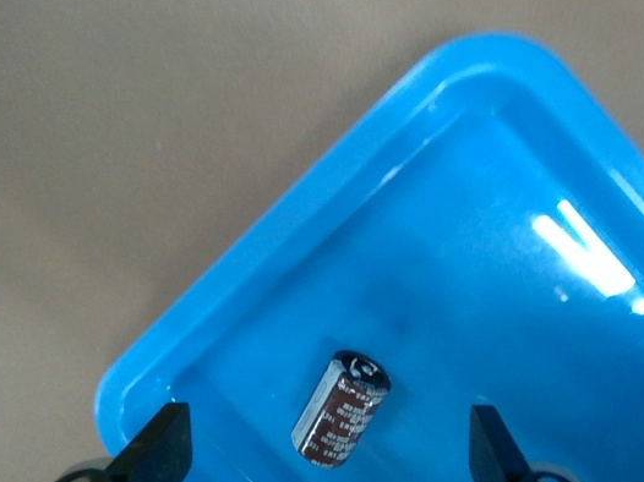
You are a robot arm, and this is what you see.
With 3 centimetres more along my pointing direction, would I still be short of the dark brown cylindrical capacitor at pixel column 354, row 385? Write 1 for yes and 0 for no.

1

